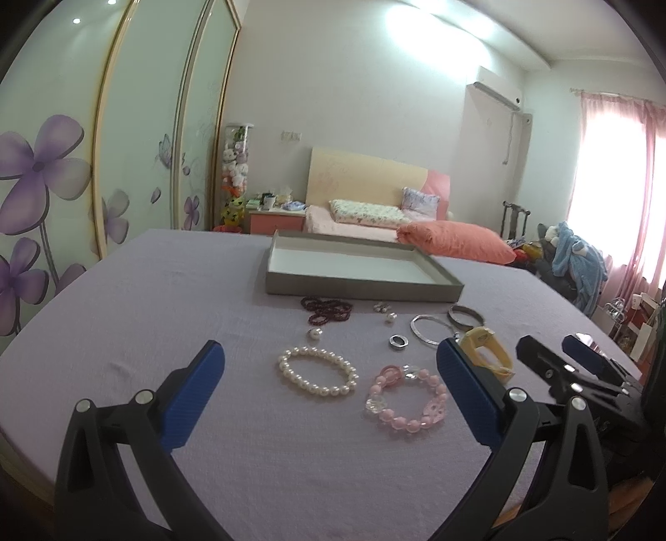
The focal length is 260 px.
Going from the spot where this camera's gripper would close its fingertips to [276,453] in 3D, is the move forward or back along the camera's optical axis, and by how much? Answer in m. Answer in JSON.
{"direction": "forward", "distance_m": 0.020}

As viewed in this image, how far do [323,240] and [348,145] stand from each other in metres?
2.017

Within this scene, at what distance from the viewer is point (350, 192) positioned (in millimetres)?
2329

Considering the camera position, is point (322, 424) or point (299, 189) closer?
point (322, 424)

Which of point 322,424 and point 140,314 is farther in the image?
point 140,314

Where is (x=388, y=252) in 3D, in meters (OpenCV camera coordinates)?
(0.131, -0.044, 0.576)

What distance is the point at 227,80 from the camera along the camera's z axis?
1715 millimetres

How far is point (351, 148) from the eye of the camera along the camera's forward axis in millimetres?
2227

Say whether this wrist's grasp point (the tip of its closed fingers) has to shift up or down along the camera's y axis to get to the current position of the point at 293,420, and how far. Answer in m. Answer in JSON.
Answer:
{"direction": "down", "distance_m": 0.087}

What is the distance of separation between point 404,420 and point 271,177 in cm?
235.4

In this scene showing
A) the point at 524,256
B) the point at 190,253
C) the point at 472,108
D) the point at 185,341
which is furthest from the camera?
the point at 472,108

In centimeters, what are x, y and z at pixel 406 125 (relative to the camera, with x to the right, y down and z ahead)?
(74.6, -146.8, 219.7)

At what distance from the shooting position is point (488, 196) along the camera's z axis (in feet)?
8.726

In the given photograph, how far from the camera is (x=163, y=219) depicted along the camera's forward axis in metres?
1.255

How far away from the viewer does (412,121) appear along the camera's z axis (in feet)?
7.154

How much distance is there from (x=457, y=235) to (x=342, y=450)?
1.476 meters

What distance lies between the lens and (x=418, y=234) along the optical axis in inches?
61.55

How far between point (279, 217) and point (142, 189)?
3.935ft

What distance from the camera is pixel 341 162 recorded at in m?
2.213

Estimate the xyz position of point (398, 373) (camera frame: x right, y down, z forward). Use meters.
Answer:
(0.066, 0.101, 0.235)

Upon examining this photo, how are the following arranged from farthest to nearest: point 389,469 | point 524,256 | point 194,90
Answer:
1. point 524,256
2. point 194,90
3. point 389,469

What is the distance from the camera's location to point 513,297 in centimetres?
47.8

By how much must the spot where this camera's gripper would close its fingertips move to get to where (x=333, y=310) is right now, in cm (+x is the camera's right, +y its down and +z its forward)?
(0.2, 1.7, 21.1)

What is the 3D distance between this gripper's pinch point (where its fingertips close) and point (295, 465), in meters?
0.109

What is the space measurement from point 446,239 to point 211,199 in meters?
2.000

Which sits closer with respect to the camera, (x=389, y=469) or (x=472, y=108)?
(x=389, y=469)

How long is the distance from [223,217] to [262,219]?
0.394 metres
